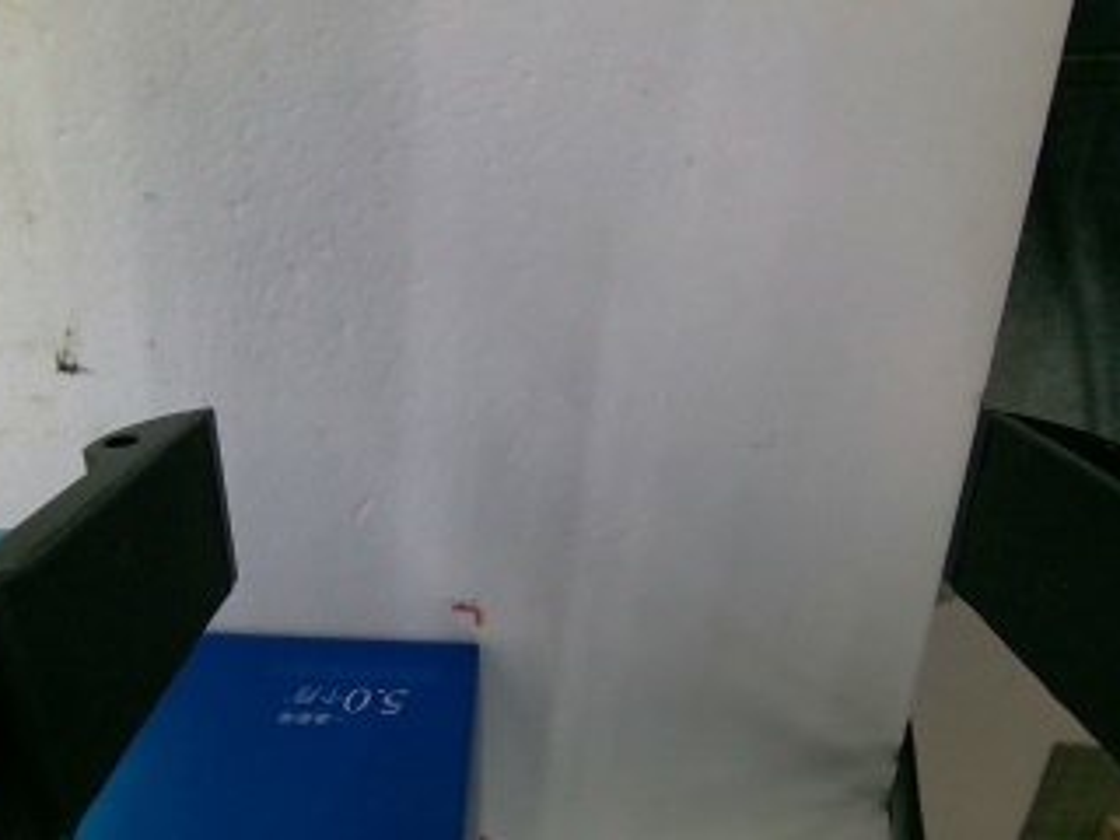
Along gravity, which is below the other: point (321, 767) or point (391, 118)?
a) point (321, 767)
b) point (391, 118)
b
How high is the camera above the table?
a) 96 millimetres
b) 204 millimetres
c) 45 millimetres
b
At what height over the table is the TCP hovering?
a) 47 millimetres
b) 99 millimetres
b
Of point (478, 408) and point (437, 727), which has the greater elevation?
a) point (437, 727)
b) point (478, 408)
a
